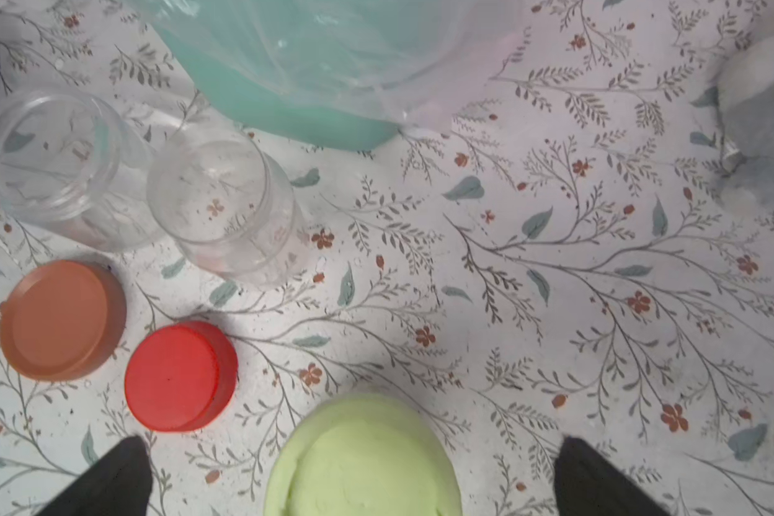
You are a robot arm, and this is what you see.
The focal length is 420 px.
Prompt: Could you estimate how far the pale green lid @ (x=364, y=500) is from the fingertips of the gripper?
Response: The pale green lid @ (x=364, y=500) is 10.1 centimetres away.

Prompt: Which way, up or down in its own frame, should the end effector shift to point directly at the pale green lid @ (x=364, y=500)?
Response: For pointing at the pale green lid @ (x=364, y=500), the required vertical shift in the end effector's frame is down.

